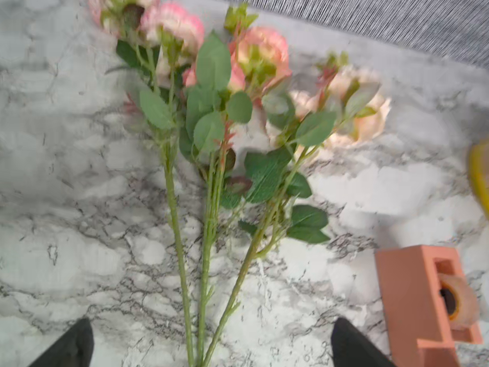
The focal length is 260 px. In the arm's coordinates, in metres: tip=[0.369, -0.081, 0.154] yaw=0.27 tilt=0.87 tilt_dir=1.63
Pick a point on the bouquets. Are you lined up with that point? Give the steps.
Bouquets: at (211, 206)
Spot straight below the gripper: (167, 310)
Error right in the picture ≈ 0.036 m
Error up in the picture ≈ 0.085 m
Picture right, in the arm's axes = (cos(yaw), sin(yaw)) = (cos(0.27), sin(0.27)) = (0.964, 0.267)
Picture up, in the arm's axes = (-sin(yaw), cos(yaw)) = (-0.267, 0.964)
Move = error right × picture right + error up × picture up = 0.036 × (0.964, 0.267) + 0.085 × (-0.267, 0.964) = (0.012, 0.092) m
Target = tip + move = (0.369, -0.081) + (0.012, 0.092) = (0.381, 0.011) m
Distance to move = √(0.012² + 0.092²) = 0.093 m
Lined up (within 0.02 m)? 0.093 ≥ 0.02, so no
